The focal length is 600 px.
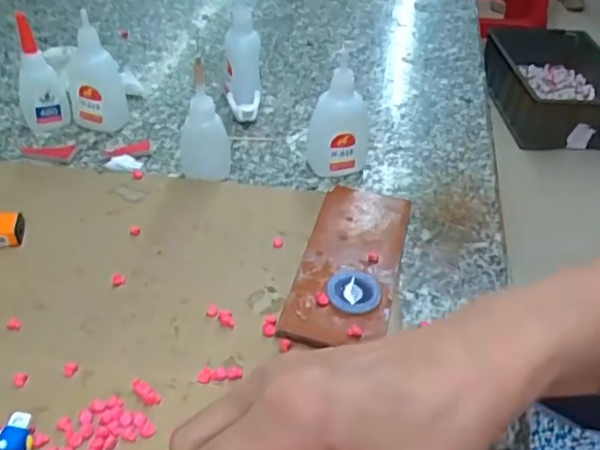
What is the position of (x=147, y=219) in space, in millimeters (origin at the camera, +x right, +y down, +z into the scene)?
(-99, -4, 392)

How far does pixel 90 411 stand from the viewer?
28.6 centimetres

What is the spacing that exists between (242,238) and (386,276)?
9.5 cm

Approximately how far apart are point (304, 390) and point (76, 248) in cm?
22.6

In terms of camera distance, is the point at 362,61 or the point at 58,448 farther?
the point at 362,61

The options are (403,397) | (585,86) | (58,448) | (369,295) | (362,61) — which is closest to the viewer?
(403,397)

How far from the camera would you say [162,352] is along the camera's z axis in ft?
1.039

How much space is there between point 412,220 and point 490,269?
62 mm

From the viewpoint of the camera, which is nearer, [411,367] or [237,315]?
[411,367]

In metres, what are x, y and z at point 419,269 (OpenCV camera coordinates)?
(0.074, 0.028, 0.376)

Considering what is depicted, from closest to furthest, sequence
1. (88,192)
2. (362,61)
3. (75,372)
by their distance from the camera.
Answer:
(75,372) < (88,192) < (362,61)

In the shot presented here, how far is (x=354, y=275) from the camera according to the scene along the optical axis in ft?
1.146

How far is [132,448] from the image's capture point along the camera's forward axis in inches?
10.85

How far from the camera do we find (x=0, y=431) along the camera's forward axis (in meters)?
0.268

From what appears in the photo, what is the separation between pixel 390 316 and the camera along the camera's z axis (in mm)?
334

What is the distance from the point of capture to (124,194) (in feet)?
1.363

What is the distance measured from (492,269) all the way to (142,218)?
22.7cm

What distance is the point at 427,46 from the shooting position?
622 mm

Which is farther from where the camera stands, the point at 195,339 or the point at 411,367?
the point at 195,339

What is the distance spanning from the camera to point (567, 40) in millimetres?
2101

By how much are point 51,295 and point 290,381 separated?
196 millimetres

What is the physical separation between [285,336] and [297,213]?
4.26 inches

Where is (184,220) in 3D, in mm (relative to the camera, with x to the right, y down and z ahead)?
(-76, -3, 394)
